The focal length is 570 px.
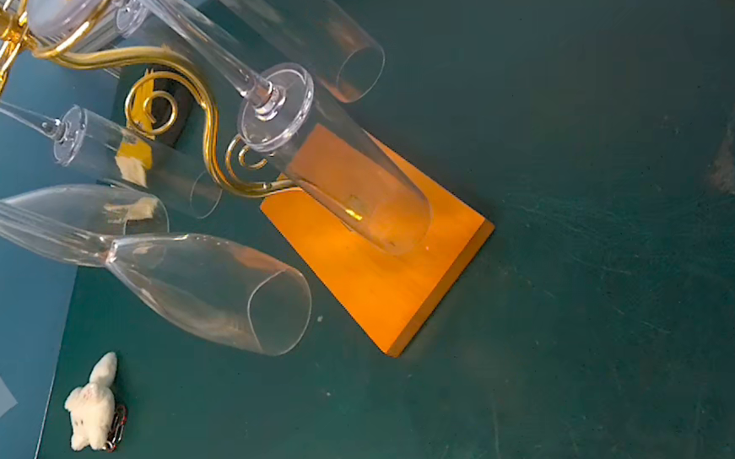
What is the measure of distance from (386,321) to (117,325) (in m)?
0.429

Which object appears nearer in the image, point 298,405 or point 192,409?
point 298,405

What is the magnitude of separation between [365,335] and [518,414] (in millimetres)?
133

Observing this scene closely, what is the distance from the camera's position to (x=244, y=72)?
251 millimetres

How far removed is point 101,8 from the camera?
18.2cm

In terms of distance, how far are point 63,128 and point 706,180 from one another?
0.421 meters

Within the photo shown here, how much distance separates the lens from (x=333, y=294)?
0.484 m

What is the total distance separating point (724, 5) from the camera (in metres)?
0.399

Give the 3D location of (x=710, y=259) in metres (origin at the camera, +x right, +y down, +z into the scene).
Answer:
(0.187, 0.016, 0.363)

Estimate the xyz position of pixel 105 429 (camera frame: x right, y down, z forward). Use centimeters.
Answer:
(-30.7, 21.8, 61.5)

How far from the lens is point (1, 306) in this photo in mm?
768

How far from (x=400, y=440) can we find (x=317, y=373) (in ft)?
0.311

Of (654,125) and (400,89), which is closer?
(654,125)

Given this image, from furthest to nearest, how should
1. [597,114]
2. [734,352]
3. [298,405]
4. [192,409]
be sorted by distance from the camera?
1. [192,409]
2. [298,405]
3. [597,114]
4. [734,352]

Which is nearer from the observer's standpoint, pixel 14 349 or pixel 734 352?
pixel 734 352

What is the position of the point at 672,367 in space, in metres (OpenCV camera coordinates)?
(0.165, 0.073, 0.356)

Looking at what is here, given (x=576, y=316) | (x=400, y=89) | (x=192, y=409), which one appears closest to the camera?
(x=576, y=316)

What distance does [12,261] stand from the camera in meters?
0.786

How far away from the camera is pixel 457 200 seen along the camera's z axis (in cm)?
46.4

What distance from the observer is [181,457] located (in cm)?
56.1

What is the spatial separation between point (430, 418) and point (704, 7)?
12.12 inches

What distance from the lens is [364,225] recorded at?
0.356m

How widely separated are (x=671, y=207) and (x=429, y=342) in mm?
174
